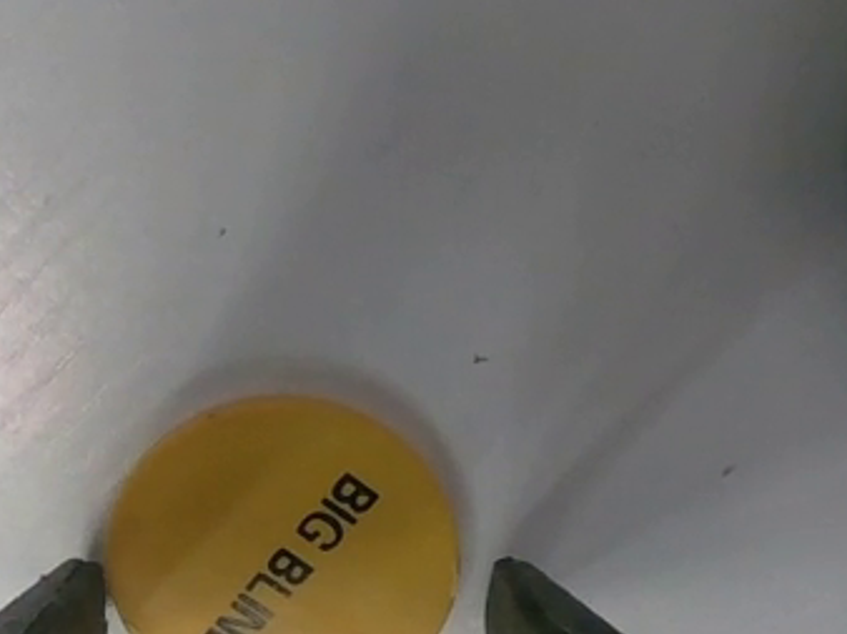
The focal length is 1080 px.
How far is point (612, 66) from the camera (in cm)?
12.5
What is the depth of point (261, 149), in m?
0.129
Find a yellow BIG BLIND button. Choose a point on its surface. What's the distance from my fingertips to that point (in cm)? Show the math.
Where the fingertips would meet: at (296, 577), depth ≈ 14.9 cm
Yellow BIG BLIND button: at (279, 527), depth ≈ 14.6 cm
Forward = object depth − fingertip depth = 14.6 − 14.9 = -0.3 cm
Right of the fingertips ≈ -0.2 cm
Down from the fingertips ≈ -0.7 cm
Straight-line distance = √(forward² + right² + down²) = √((-0.3)² + (-0.2)² + (-0.7)²) = 0.8 cm
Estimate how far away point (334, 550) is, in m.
0.147
